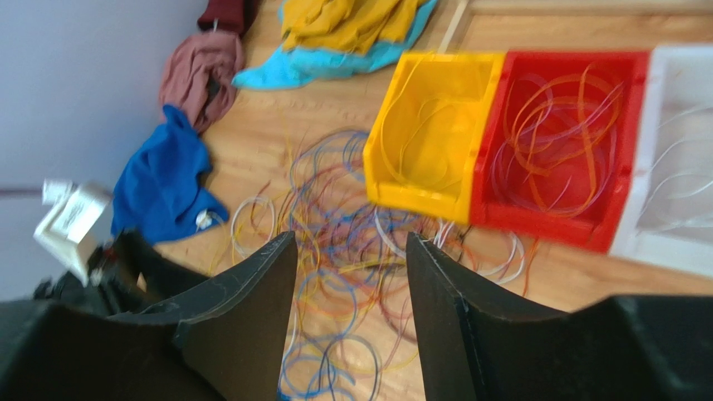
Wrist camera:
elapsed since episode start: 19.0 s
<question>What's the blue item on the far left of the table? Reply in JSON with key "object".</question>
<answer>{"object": "crumpled blue cloth"}</answer>
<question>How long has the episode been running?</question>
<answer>19.0 s</answer>
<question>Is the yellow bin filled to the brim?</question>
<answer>No, it's mostly empty.</answer>
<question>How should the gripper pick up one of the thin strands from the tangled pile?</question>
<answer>Pinch a loose end and lift slowly.</answer>
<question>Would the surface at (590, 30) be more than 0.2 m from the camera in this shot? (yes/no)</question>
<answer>yes</answer>
